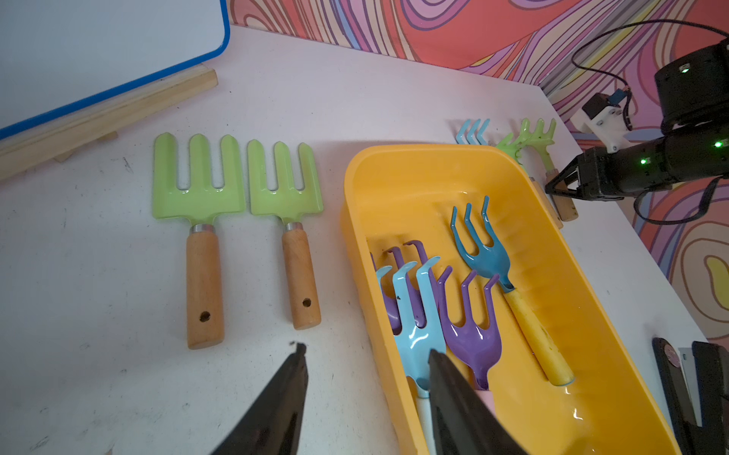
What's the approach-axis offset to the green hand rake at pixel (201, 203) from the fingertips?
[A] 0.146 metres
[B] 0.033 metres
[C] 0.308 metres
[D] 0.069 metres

A

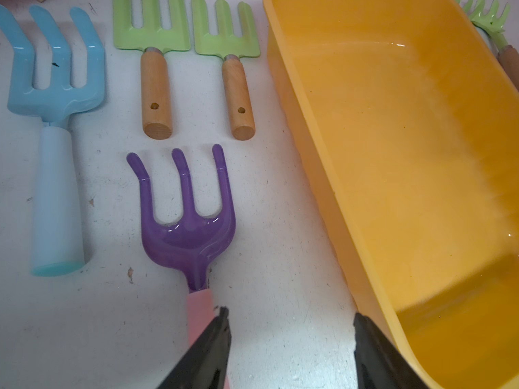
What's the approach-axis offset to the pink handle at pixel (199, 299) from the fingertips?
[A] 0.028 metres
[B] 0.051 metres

B

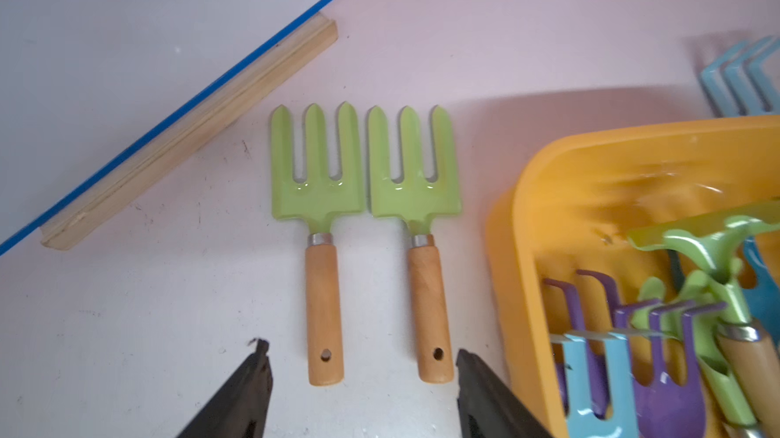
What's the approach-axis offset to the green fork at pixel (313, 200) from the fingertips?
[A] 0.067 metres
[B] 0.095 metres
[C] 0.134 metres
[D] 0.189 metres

C

